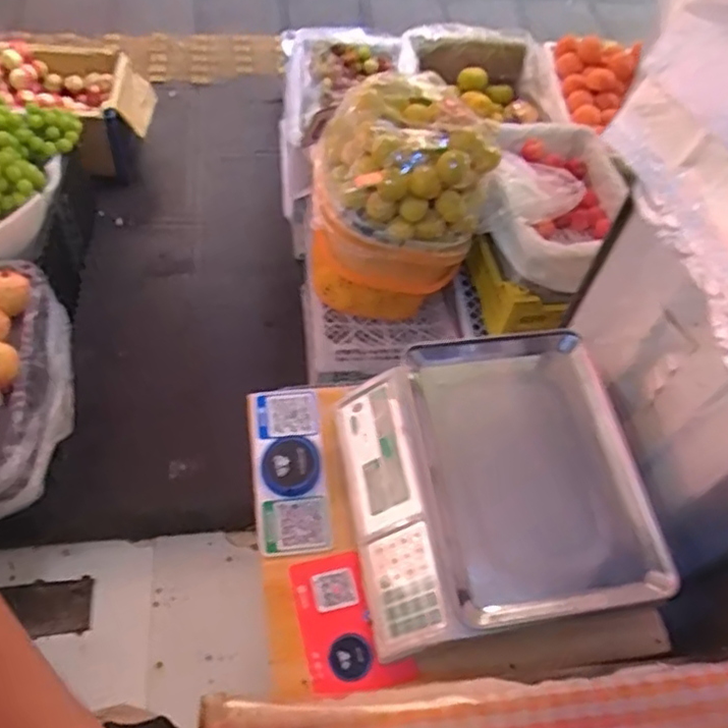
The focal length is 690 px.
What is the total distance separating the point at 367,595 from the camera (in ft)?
2.58

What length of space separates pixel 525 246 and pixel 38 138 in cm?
109.5

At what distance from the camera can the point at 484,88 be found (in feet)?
5.81

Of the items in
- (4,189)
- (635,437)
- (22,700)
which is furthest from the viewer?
(4,189)

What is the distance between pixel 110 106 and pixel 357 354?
983 millimetres

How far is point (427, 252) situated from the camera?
1.23 m

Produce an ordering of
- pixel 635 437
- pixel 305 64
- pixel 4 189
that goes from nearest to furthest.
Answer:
pixel 635 437 < pixel 4 189 < pixel 305 64

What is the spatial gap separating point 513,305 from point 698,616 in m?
0.57

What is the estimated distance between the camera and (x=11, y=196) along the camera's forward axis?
1.42 m

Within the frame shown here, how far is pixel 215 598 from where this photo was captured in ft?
4.71

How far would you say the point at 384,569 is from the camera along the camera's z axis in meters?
0.78

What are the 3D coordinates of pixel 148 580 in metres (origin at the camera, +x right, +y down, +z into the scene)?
(-0.457, 0.459, 1.455)

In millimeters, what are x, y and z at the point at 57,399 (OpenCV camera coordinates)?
(-607, 71, 1373)

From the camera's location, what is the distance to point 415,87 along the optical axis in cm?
124.9

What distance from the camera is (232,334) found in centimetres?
177.9

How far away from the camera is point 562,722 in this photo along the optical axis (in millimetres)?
593

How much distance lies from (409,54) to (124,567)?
53.76 inches

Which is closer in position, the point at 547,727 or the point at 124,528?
the point at 547,727

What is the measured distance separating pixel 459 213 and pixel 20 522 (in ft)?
3.50

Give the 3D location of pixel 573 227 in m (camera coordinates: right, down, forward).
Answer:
(0.421, -0.273, 1.393)

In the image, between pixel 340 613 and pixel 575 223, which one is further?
pixel 575 223

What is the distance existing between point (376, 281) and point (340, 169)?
220 mm

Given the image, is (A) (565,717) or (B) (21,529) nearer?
(A) (565,717)
